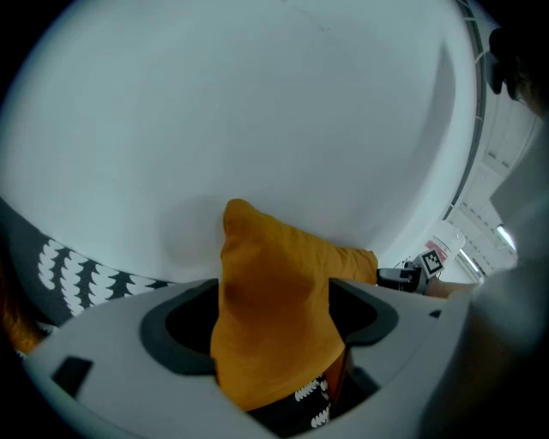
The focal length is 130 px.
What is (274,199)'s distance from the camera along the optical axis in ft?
0.44

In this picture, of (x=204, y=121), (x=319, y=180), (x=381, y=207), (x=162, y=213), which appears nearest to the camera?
(x=204, y=121)

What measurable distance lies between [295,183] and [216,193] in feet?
0.26

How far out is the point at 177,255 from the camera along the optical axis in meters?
0.14

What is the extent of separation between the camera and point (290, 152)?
10.9cm

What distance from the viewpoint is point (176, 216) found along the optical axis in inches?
4.32

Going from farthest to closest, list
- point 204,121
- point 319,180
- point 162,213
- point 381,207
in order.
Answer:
point 381,207 → point 319,180 → point 162,213 → point 204,121

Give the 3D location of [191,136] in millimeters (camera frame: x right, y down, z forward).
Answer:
(-63, -61, 77)

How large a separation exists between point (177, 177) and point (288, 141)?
0.10 meters

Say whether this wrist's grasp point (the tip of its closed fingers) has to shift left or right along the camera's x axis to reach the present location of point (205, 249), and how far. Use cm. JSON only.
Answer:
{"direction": "left", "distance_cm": 9.5}

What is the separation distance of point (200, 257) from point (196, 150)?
0.426 ft

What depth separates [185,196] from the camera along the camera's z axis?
4.05 inches

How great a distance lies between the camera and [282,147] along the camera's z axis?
105 millimetres

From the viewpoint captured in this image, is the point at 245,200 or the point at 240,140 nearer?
the point at 240,140

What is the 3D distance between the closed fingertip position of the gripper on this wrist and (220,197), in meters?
0.09

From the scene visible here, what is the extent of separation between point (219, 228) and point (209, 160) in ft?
0.23

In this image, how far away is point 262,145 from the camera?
99mm

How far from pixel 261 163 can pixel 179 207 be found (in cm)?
8.7

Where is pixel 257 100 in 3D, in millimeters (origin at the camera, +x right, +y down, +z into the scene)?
(-13, -89, 77)

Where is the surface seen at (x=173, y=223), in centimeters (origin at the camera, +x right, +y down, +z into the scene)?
(-10.4, 0.5, 11.2)

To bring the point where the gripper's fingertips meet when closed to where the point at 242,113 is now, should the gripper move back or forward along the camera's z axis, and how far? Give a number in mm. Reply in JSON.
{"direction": "back", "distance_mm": 30}

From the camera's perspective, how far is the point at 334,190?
0.501ft

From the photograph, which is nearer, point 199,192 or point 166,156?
point 166,156

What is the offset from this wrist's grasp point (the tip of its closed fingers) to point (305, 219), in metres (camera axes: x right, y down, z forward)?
(0.031, -0.052, 0.055)

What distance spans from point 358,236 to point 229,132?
0.919 feet

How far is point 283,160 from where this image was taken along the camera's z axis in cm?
11.3

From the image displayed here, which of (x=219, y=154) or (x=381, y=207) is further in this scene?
(x=381, y=207)
